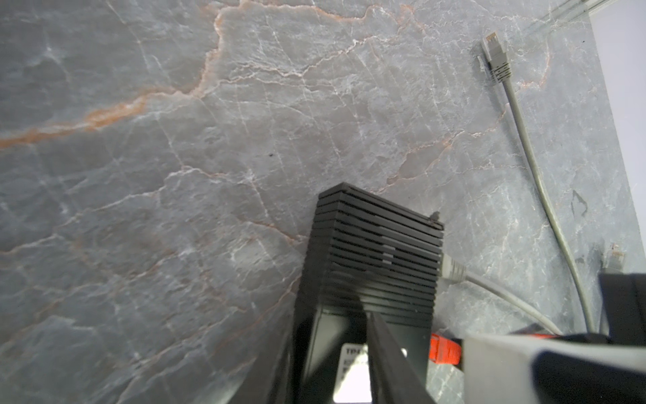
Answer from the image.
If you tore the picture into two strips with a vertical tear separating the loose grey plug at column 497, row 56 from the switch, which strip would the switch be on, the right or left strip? left
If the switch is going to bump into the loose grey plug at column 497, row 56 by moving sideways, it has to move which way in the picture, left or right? right
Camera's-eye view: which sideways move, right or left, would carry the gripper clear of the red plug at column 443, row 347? left
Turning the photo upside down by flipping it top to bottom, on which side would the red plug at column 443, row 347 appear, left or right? right
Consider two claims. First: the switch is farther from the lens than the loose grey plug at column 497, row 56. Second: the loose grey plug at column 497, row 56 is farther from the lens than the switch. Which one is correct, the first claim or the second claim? the second claim
